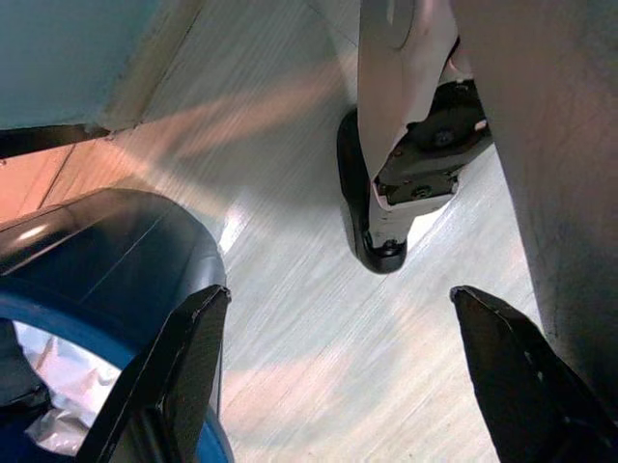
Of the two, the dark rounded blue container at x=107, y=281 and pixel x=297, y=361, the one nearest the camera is the dark rounded blue container at x=107, y=281.
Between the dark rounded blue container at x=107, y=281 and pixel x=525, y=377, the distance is 0.230m.
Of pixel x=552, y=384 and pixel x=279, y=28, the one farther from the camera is pixel x=279, y=28.
